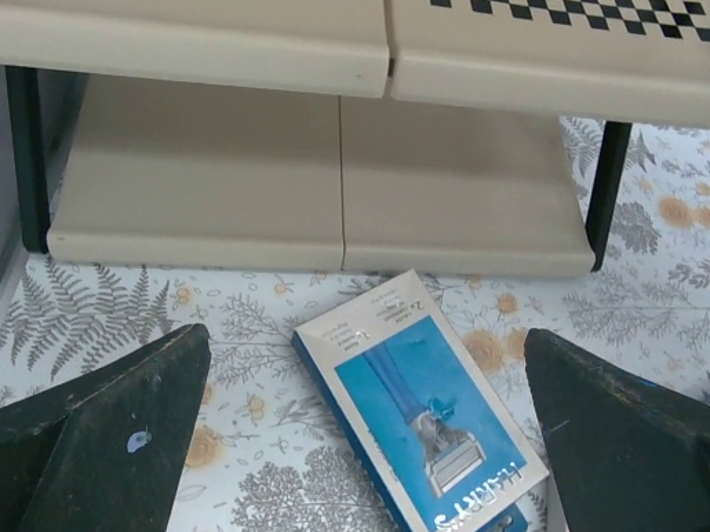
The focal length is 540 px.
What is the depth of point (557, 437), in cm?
12.4
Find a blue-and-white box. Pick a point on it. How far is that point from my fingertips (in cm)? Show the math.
Where the fingertips would meet: pixel (366, 339), depth ≈ 14.9 cm
Blue-and-white box: pixel (447, 458), depth ≈ 38.8 cm
Forward = object depth - fingertip depth = 38.8 - 14.9 = 23.9 cm
Right of the fingertips ≈ 5.6 cm
Down from the fingertips ≈ 11.4 cm
Distance = √(forward² + right² + down²) = √(23.9² + 5.6² + 11.4²) = 27.1 cm
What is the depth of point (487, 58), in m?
0.285
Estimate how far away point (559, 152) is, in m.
0.538
